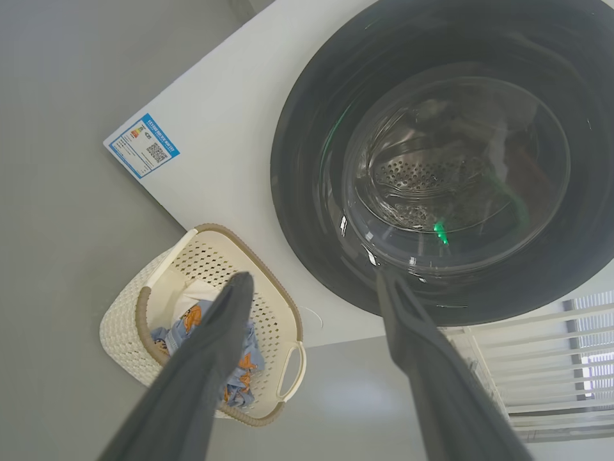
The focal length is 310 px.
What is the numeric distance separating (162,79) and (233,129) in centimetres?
36.8

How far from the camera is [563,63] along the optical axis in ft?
0.982

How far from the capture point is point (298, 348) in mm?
576

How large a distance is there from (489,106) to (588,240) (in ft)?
0.720

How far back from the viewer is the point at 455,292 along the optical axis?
1.631 feet

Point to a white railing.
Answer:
(554, 345)

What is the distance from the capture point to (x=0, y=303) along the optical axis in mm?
352

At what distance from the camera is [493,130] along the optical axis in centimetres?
39.5

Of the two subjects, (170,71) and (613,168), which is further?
(170,71)

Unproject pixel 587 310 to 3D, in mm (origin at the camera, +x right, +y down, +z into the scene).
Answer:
(1363, 393, 1451)

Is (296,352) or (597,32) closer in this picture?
(597,32)

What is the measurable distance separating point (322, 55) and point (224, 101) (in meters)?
0.143

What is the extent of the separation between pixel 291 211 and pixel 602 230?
40.5 cm

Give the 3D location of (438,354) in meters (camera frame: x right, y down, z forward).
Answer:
(0.031, 0.030, 0.074)

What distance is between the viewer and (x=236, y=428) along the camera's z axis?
1.838 ft

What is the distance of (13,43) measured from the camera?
43.9cm

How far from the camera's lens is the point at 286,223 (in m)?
0.468

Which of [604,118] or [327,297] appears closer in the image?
[604,118]
